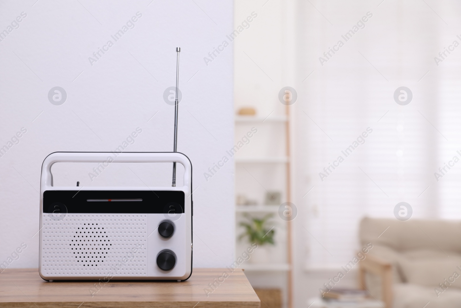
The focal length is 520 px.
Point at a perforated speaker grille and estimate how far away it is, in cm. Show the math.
Position in the image: (94, 245)
Opposite edges: (41, 246), (145, 244)
Span in the image = sqrt((145 - 41)^2 + (246 - 244)^2) = 104 px
Actual span: about 16.4 cm
Distance from the camera = focal length * actual span / span in the image = 520 * 16.4 / 104 = 82.0 cm
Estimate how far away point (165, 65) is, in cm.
95.9
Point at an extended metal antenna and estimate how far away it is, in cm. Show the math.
Position in the image: (175, 119)
Opposite edges: (174, 185), (178, 47)
Span in the image = sqrt((178 - 174)^2 + (185 - 47)^2) = 138 px
Actual span: about 24.1 cm
Distance from the camera = focal length * actual span / span in the image = 520 * 24.1 / 138 = 90.8 cm
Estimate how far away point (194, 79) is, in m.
0.96
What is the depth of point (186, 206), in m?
0.82
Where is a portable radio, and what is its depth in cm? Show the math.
Position in the image: (116, 223)
Opposite edges: (40, 236), (192, 210)
Span in the image = sqrt((192 - 40)^2 + (236 - 210)^2) = 154 px
Actual span: about 24.2 cm
Distance from the camera = focal length * actual span / span in the image = 520 * 24.2 / 154 = 81.7 cm
